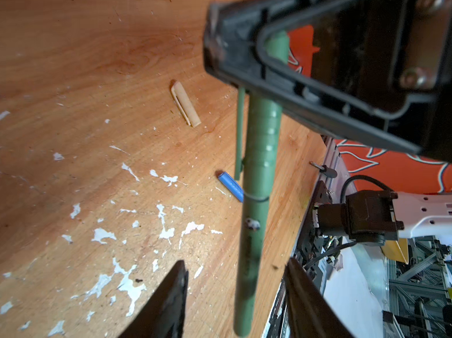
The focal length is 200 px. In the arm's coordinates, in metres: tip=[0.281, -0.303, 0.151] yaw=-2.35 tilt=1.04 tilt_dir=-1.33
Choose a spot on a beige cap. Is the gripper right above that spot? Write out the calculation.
Beige cap: at (185, 104)
Going straight down, the gripper lands at: (231, 270)
Error right in the picture ≈ 0.029 m (measured in the arm's xy plane; from this camera angle, the point appears left of the landing spot)
Error up in the picture ≈ 0.165 m
Picture right, in the arm's axes = (cos(yaw), sin(yaw)) = (cos(-2.35), sin(-2.35)) = (-0.703, -0.711)
Picture up, in the arm's axes = (-sin(yaw), cos(yaw)) = (0.711, -0.703)
Move = error right · picture right + error up · picture up = 0.029 · (-0.703, -0.711) + 0.165 · (0.711, -0.703) = (0.097, -0.137) m
Target = tip + move = (0.281, -0.303) + (0.097, -0.137) = (0.378, -0.440) m
Distance to move = √(0.097² + (-0.137)²) = 0.168 m
Lined up (within 0.02 m)? 0.168 ≥ 0.02, so no
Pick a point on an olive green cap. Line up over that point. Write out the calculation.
Olive green cap: at (263, 126)
Going straight down, the gripper lands at: (231, 270)
Error right in the picture ≈ -0.021 m (measured in the arm's xy plane; from this camera angle, the point appears right of the landing spot)
Error up in the picture ≈ 0.050 m
Picture right, in the arm's axes = (cos(yaw), sin(yaw)) = (cos(-2.35), sin(-2.35)) = (-0.703, -0.711)
Picture up, in the arm's axes = (-sin(yaw), cos(yaw)) = (0.711, -0.703)
Move = error right · picture right + error up · picture up = -0.021 · (-0.703, -0.711) + 0.050 · (0.711, -0.703) = (0.050, -0.020) m
Target = tip + move = (0.281, -0.303) + (0.050, -0.020) = (0.331, -0.323) m
Distance to move = √(0.050² + (-0.020)²) = 0.054 m
Lined up before the move (within 0.02 m)? 0.054 ≥ 0.02, so no
